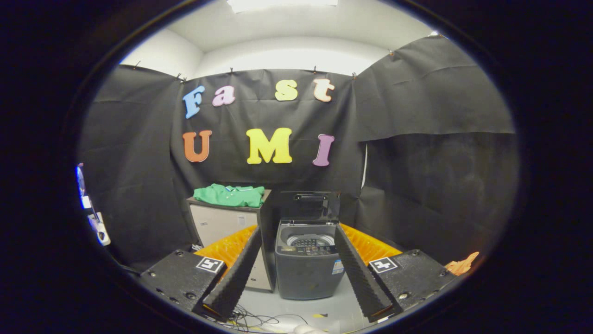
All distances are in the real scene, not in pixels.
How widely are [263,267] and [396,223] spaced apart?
33.97 inches

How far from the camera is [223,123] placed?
3.550ft

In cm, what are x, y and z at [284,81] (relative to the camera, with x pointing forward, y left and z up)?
(107.0, 13.9, 85.9)

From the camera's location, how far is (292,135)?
1.121 m

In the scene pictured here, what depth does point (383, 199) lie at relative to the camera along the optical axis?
0.896 metres

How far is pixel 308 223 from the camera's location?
2.660 feet

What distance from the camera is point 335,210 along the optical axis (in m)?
0.839

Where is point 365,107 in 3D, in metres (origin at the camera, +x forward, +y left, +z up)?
(1.000, -0.509, 0.546)

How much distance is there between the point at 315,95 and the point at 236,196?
1060 millimetres

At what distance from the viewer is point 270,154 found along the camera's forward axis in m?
1.133

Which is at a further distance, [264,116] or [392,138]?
[264,116]

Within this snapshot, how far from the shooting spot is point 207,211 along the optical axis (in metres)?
0.562

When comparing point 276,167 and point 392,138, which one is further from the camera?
point 276,167

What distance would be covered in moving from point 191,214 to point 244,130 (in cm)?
81.4

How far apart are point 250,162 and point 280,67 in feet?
3.328

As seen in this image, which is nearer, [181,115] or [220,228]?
[220,228]

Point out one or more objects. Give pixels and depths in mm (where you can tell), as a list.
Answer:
- low cabinet [222,227]: 577 mm
- small grey top-loading washing machine [306,264]: 532 mm
- folded green shirt [230,195]: 584 mm
- orange scrap [462,265]

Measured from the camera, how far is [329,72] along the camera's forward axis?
107.1cm
